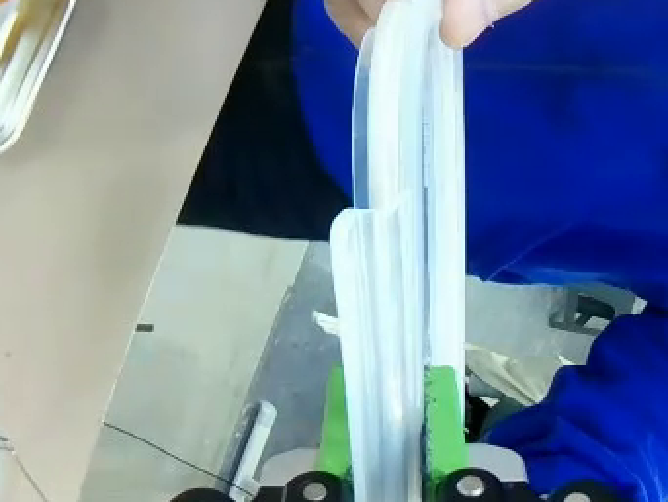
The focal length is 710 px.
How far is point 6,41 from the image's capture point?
37.8 centimetres

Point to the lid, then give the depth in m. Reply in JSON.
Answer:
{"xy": [393, 200], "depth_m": 0.139}

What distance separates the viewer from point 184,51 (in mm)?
476

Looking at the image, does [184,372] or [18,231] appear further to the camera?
[184,372]

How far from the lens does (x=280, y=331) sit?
195.5cm

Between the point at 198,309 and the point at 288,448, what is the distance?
2.122ft

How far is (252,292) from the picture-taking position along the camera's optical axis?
184.0cm

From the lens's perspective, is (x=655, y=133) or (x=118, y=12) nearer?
(x=655, y=133)

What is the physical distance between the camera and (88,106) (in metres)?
0.434

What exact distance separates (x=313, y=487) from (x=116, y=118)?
15.30 inches

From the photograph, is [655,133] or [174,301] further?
[174,301]

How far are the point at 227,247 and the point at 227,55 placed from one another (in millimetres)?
1248

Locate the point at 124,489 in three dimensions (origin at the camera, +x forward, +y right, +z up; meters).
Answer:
(1.696, -0.537, -0.618)

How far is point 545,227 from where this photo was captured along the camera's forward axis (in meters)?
0.420

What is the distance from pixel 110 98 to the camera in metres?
0.444

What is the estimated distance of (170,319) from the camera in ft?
5.454

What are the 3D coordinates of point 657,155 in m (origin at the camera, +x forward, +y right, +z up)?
(0.353, 0.175, 0.050)

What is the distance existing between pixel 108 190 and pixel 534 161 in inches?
10.99
